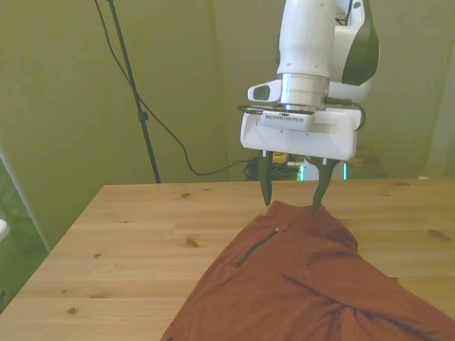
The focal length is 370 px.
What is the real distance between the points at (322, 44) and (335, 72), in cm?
9.8
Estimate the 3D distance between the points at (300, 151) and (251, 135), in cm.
9.4
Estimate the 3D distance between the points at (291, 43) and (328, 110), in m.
0.116
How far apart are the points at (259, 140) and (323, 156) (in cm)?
11.5
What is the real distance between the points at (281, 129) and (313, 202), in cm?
13.5
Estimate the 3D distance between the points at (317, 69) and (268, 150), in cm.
15.6
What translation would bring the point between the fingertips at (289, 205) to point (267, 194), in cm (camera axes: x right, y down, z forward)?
-3.9, -2.0, 0.1
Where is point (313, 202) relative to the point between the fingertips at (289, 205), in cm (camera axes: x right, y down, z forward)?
4.0, -0.5, -3.1
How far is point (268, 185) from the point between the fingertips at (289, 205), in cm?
5.2
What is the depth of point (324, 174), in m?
0.617
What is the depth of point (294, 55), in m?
0.568
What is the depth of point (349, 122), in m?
0.578
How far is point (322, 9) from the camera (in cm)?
54.9
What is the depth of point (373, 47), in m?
0.627
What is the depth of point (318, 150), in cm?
60.6
